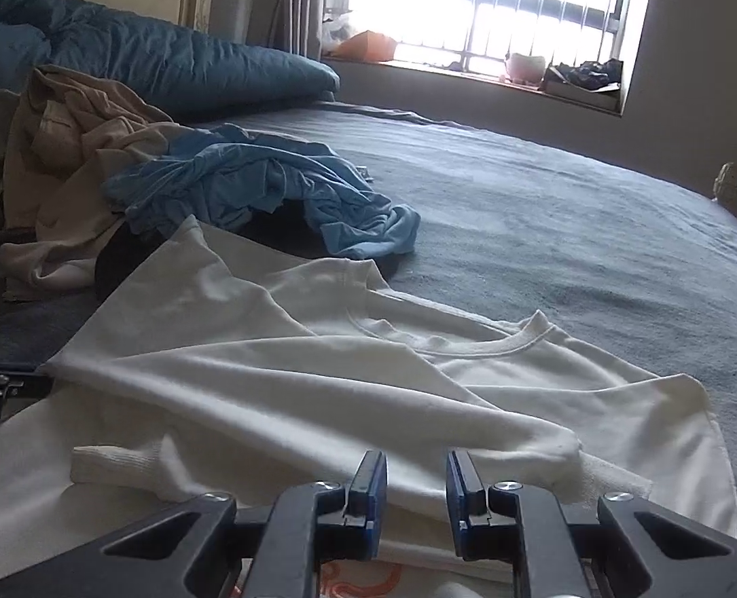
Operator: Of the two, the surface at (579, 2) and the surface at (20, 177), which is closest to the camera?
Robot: surface at (20, 177)
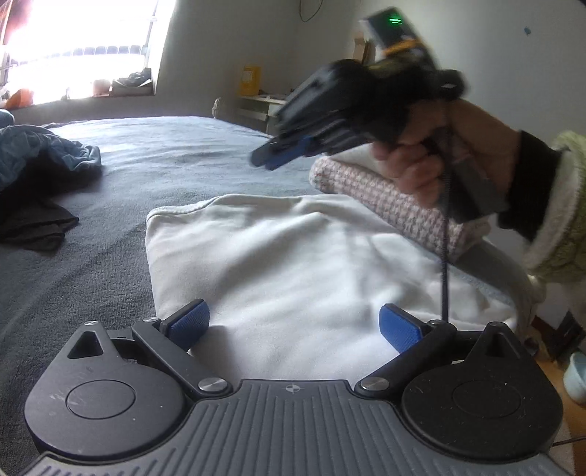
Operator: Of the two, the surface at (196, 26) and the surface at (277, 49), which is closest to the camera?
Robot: surface at (196, 26)
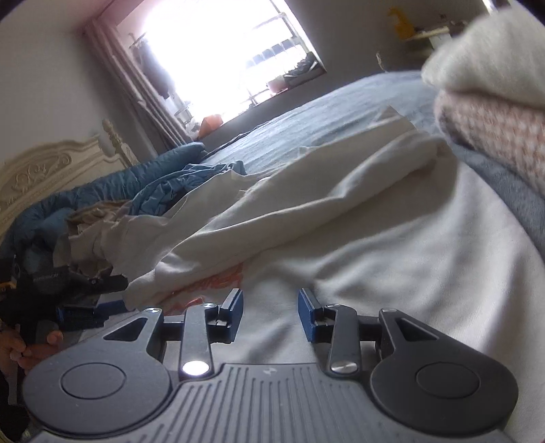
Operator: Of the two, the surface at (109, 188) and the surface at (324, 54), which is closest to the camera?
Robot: surface at (109, 188)
